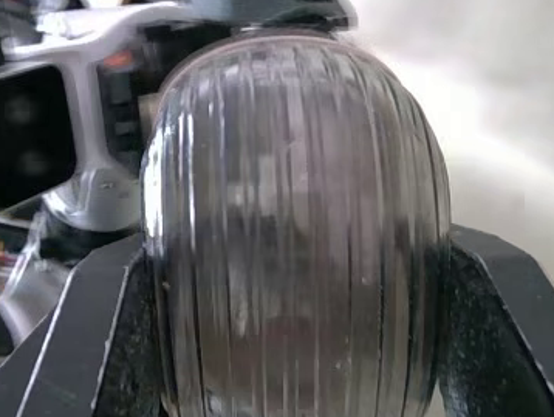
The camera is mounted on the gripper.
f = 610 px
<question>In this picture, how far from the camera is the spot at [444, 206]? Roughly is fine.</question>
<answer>Approx. 9 cm.</answer>
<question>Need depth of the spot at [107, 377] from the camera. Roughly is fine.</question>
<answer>Approx. 6 cm.</answer>
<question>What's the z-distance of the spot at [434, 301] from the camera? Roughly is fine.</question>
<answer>Approx. 9 cm.</answer>
